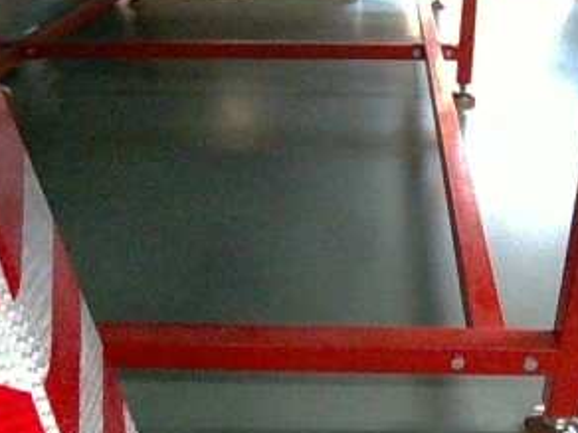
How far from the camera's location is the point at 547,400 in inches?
34.52

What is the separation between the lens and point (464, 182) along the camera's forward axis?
4.077 ft

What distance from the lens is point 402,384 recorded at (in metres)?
1.019

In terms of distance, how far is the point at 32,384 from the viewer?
21.35 inches

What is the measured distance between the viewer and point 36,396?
1.788 ft

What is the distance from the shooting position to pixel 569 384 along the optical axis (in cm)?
85.2

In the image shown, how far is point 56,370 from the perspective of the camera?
1.858 ft

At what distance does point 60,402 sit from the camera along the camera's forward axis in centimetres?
56.5
